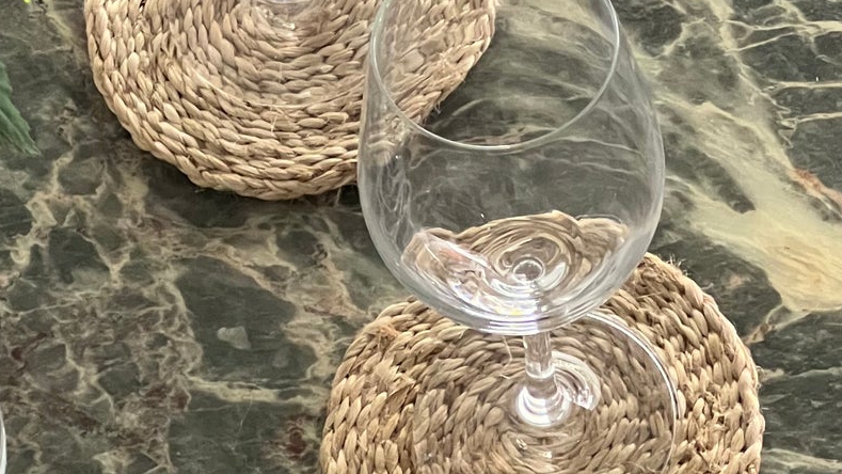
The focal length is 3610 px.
The distance separating the surface at (165, 317) and the wine glass foot at pixel (547, 437) is roughly 4.5 inches.
Measured in 3D, the distance from the surface at (324, 457) to the wine glass at pixel (521, 239) is 4.0 inches.
The straight-line distance between the surface at (248, 207) and the surface at (410, 421) is 3.4 inches.
